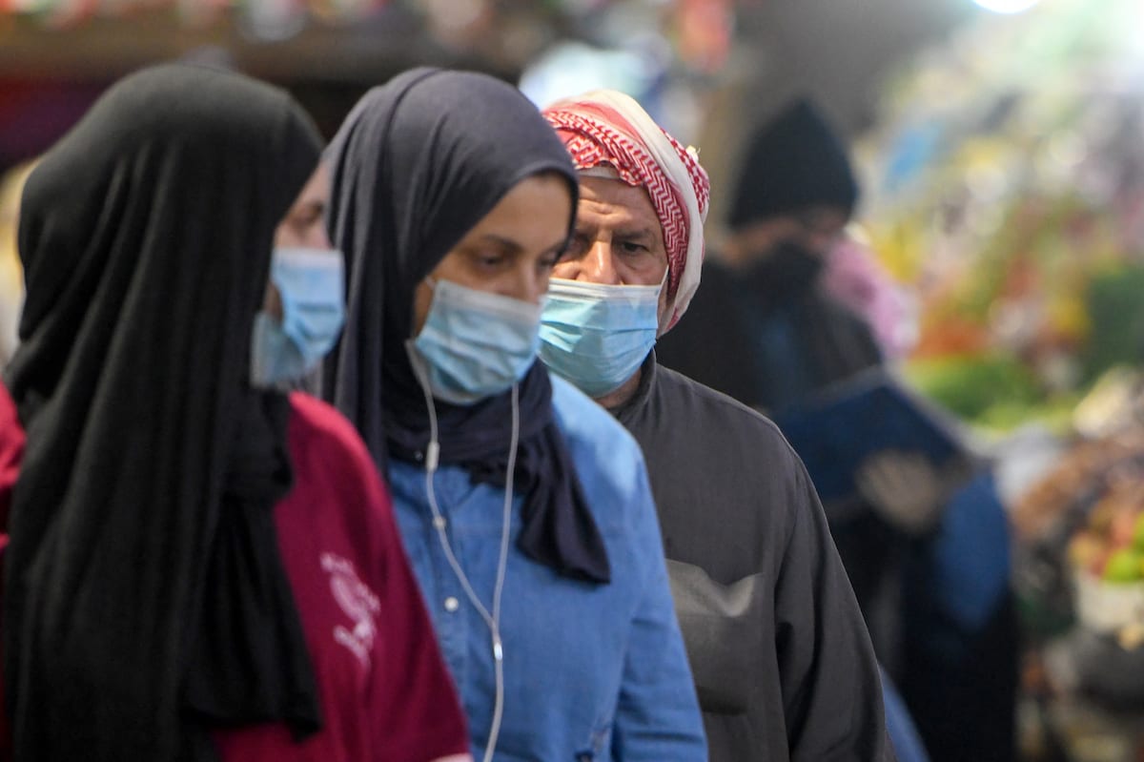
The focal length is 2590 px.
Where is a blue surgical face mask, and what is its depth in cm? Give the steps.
Position in the image: (299, 315)
Edges: (273, 384), (324, 250)
Span in the image = √((324 - 273)² + (384 - 250)²) = 143 px
Physical span ≈ 10.2 cm
Distance = focal length · physical span / span in the image = 2590 · 10.2 / 143 = 184.7 cm
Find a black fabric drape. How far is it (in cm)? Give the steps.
Position in the image: (153, 425)
Edges: (135, 757), (170, 65)
Span in the image = √((170 - 135)² + (757 - 65)²) = 693 px
Physical span ≈ 47.3 cm
Distance = focal length · physical span / span in the image = 2590 · 47.3 / 693 = 176.8 cm
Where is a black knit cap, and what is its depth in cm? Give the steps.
Position in the image: (793, 168)
Edges: (727, 219), (836, 136)
Span in the image = √((836 - 727)² + (219 - 136)²) = 137 px
Physical span ≈ 19.0 cm
Distance = focal length · physical span / span in the image = 2590 · 19.0 / 137 = 359.2 cm
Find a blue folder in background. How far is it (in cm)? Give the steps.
Position in the image: (865, 430)
Edges: (787, 437), (954, 423)
Span in the image = √((954 - 787)² + (437 - 423)²) = 168 px
Physical span ≈ 22.7 cm
Distance = focal length · physical span / span in the image = 2590 · 22.7 / 168 = 350.0 cm
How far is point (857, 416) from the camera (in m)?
3.521
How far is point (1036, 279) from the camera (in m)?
4.286
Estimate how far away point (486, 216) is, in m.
1.936
